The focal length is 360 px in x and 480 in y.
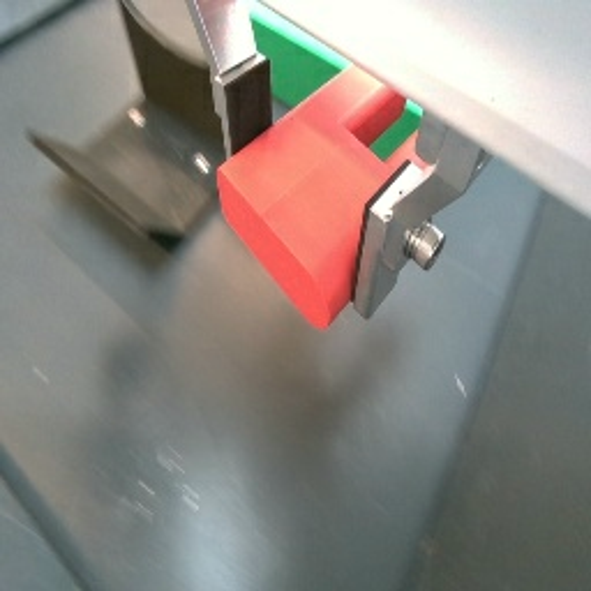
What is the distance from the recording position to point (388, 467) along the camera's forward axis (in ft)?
0.653

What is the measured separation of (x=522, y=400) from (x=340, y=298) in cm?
12.3

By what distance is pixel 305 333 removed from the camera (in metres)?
0.234

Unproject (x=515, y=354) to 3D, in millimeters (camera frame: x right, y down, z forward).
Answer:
(132, 26, 207)

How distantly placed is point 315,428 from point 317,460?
0.55 inches

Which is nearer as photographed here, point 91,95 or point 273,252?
point 273,252

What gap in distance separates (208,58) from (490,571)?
0.196 metres

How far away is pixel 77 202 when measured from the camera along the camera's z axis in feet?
0.922

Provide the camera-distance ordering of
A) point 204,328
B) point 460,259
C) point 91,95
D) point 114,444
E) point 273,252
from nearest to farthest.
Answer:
point 273,252, point 114,444, point 204,328, point 460,259, point 91,95

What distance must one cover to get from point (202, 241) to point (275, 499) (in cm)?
14.5

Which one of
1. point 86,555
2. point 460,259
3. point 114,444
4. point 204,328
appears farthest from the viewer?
point 460,259

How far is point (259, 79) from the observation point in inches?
5.83

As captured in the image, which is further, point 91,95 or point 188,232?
point 91,95

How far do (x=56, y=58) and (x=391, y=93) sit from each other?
0.356 m

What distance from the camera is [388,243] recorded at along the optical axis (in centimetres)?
11.4

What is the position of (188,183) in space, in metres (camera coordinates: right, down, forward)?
(-0.078, -0.065, 0.280)

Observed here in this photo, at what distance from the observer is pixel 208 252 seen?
261 millimetres

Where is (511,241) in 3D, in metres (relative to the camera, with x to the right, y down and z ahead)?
(0.166, -0.030, 0.267)

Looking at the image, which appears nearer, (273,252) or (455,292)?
(273,252)

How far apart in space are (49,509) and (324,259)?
17.9 centimetres

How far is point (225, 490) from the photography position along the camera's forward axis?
7.62 inches

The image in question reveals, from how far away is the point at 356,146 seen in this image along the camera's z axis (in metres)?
0.151

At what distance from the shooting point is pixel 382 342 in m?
0.231
